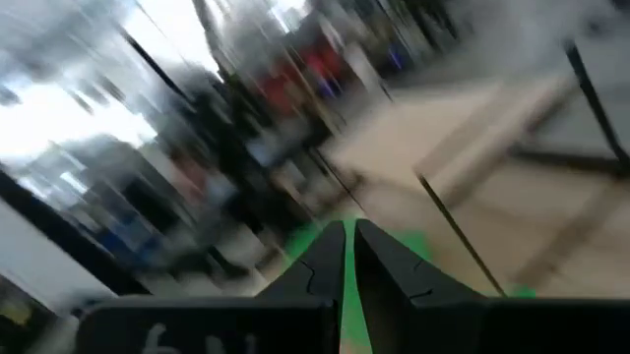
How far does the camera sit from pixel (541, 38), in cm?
The depth is 274.0 centimeters.
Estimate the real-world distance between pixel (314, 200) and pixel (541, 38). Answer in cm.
Roughly 300.5 centimeters in a straight line.
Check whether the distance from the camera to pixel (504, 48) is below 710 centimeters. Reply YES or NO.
YES.
